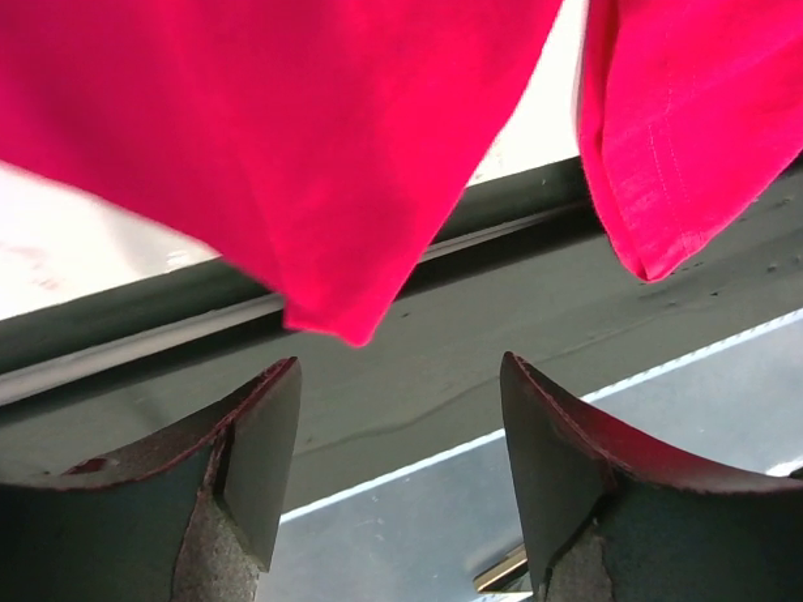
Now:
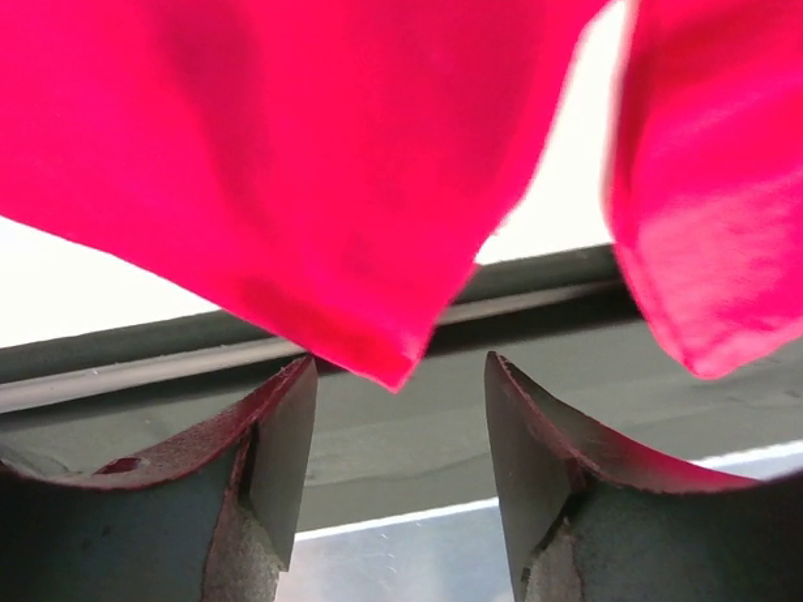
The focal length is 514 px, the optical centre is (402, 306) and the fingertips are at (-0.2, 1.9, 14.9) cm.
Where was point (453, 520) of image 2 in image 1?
[439, 469]
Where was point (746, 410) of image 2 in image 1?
[682, 315]
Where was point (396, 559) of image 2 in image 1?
[384, 525]
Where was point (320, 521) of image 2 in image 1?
[312, 494]
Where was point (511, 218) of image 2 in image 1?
[489, 153]
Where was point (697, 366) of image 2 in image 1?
[649, 270]
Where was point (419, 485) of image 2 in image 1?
[410, 434]
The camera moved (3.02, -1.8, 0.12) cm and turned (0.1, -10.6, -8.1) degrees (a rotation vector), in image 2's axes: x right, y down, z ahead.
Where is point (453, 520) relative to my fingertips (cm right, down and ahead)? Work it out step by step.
Same point in image 1: (439, 469)
Lens distortion: small
With the camera's turn undone = (439, 469) rotated by (-0.1, 10.6, 8.1) degrees = (512, 485)
Shift in x = 512 − 453 = 59 px
Pixels from centre = 512 − 402 = 110 px
Depth = (focal length × move right − pixels from centre × move ahead) / shift = (514 × 3.02 − 110 × 0.12) / 59 = (1552.28 − 13.2) / 59 = 1539.08 / 59 = 26.1 cm
Right of the camera = (x − centre x) × depth / focal length = (453 − 402) × 26.1 / 514 = 2.6 cm
Down from the camera = (y − centre y) × depth / focal length = (520 − 306) × 26.1 / 514 = 10.9 cm
Offset = (right, down, depth) − fingertips = (2.6, 10.9, 26.1) − (-0.2, 1.9, 14.9) = (2.8, 9.0, 11.2) cm
Between the fingers? no
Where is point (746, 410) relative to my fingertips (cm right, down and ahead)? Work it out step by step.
Same point in image 1: (682, 315)
Lens distortion: small
With the camera's turn undone = (682, 315) rotated by (-0.1, 10.6, 8.1) degrees = (816, 369)
Shift in x = 816 − 746 = 70 px
Pixels from centre = 816 − 402 = 414 px
Depth = (focal length × move right − pixels from centre × move ahead) / shift = (514 × 3.02 − 414 × 0.12) / 70 = (1552.28 − 49.68) / 70 = 1502.6 / 70 = 21.5 cm
Right of the camera ≈ 14.6 cm
Down from the camera ≈ 4.4 cm
Offset = (right, down, depth) − fingertips = (14.6, 4.4, 21.5) − (-0.2, 1.9, 14.9) = (14.8, 2.5, 6.6) cm
Between the fingers? no
